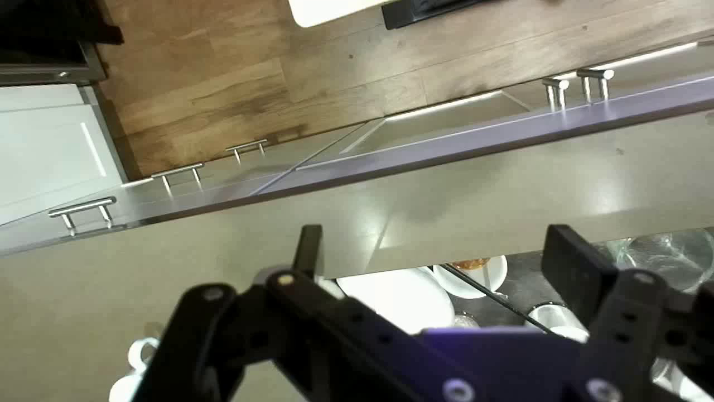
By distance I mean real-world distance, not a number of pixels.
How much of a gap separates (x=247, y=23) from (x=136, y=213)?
0.911 meters

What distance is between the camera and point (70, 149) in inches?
49.06

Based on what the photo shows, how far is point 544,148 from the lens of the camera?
0.338 meters

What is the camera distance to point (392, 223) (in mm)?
387

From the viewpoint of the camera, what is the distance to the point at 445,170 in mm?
362

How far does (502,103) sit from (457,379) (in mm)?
784

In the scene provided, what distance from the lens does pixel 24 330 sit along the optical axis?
0.549m

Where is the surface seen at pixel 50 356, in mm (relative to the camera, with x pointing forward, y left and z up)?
(553, 417, -208)

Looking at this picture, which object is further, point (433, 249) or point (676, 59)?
point (676, 59)

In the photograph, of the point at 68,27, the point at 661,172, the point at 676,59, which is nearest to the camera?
the point at 661,172

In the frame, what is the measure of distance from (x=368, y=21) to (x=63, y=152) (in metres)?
0.988

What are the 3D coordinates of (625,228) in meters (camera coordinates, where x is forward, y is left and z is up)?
(0.345, -0.224, -0.022)

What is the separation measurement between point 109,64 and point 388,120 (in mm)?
1032

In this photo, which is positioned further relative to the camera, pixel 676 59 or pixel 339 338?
pixel 676 59

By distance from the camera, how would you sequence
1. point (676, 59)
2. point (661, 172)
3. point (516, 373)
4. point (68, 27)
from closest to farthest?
point (516, 373), point (661, 172), point (676, 59), point (68, 27)

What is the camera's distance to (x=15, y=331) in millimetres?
554

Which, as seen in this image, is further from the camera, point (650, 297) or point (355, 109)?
point (355, 109)

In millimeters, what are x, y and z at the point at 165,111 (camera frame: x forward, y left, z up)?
(1421, 673, 316)

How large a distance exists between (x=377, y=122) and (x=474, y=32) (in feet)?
1.214

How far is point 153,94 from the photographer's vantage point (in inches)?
55.58

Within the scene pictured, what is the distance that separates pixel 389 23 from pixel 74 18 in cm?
97.5

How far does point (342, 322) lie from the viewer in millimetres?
90

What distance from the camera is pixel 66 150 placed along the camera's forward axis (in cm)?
123.4
